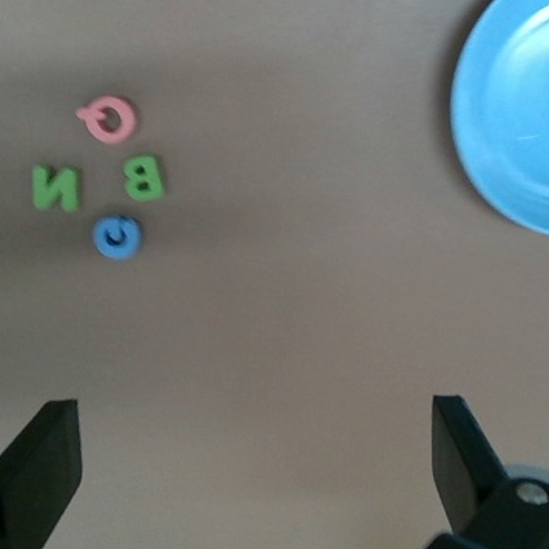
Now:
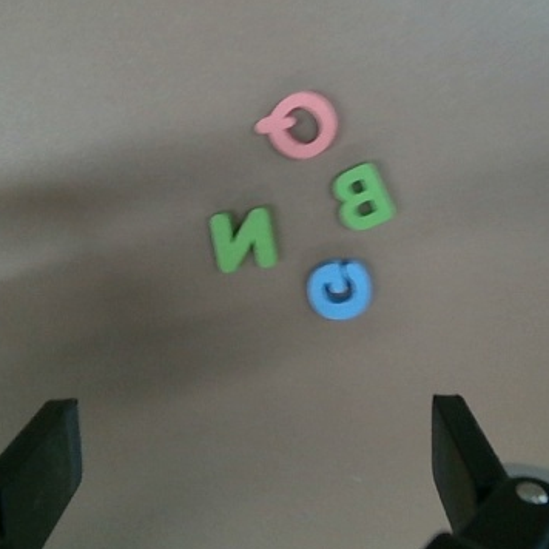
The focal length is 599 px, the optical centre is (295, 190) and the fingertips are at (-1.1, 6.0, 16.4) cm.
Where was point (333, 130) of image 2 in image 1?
[131, 128]
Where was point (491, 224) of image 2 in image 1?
[230, 217]
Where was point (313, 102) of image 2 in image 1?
[120, 106]
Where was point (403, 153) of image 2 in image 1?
[177, 155]
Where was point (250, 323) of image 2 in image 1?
[50, 247]
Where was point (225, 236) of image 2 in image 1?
[42, 182]
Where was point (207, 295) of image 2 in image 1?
[22, 221]
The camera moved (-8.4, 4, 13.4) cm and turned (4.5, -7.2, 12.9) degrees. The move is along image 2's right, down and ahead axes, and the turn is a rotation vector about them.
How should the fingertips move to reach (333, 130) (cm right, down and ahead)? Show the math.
Match in image 1: (131, 128)
Lens distortion: small
Without the rotation = (131, 128) rotated by (-4.5, 7.2, -12.9) degrees = (205, 205)
Parallax in x = 205 - 333 = -128 px
Pixels from centre = 205 - 295 = -90 px
Depth = (focal length · move right - pixels from centre · move ahead) / parallax = (599 · (-8.4) - (-90) · 13.4) / (-128) = (-5031.6 - (-1206)) / (-128) = -3825.6 / (-128) = 29.9 cm
Right of the camera = (x - centre x) · depth / focal length = (333 - 295) · 29.9 / 599 = 1.9 cm
Down from the camera = (y - centre y) · depth / focal length = (130 - 190) · 29.9 / 599 = -3.0 cm
From the fingertips = (right, down, depth) - fingertips = (1.9, -3.0, 29.9) - (-1.1, 6.0, 16.4) = (3.0, -9.0, 13.5) cm
Between the fingers? no
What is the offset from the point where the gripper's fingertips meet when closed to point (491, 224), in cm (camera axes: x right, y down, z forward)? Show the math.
Match in image 1: (230, 217)
Lens distortion: small
Without the rotation = (230, 217) rotated by (-4.5, 7.2, -12.9) degrees = (318, 269)
Parallax in x = 318 - 491 = -173 px
Pixels from centre = 318 - 295 = 23 px
Depth = (focal length · move right - pixels from centre · move ahead) / parallax = (599 · (-8.4) - 23 · 13.4) / (-173) = (-5031.6 - 308.2) / (-173) = -5339.8 / (-173) = 30.9 cm
Right of the camera = (x - centre x) · depth / focal length = (491 - 295) · 30.9 / 599 = 10.1 cm
Down from the camera = (y - centre y) · depth / focal length = (224 - 190) · 30.9 / 599 = 1.8 cm
From the fingertips = (right, down, depth) - fingertips = (10.1, 1.8, 30.9) - (-1.1, 6.0, 16.4) = (11.2, -4.2, 14.5) cm
Between the fingers? no
